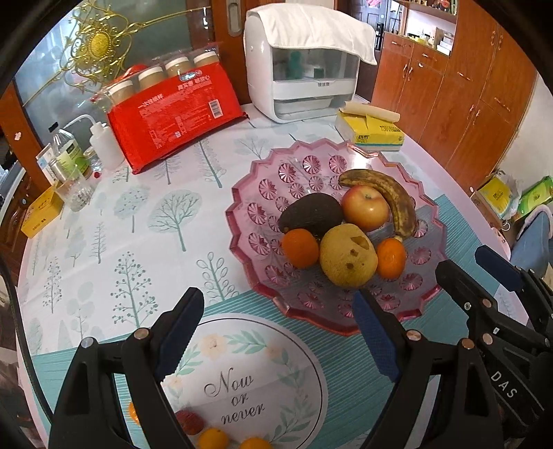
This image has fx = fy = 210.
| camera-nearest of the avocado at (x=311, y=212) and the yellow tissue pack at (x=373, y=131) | the avocado |
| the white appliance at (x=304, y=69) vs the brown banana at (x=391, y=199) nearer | the brown banana |
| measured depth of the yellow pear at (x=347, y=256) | 20.1 cm |
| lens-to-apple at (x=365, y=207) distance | 24.7 cm |
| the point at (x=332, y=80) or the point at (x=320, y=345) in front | the point at (x=320, y=345) |
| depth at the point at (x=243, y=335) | 22.2 cm |
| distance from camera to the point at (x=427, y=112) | 121.9 cm |
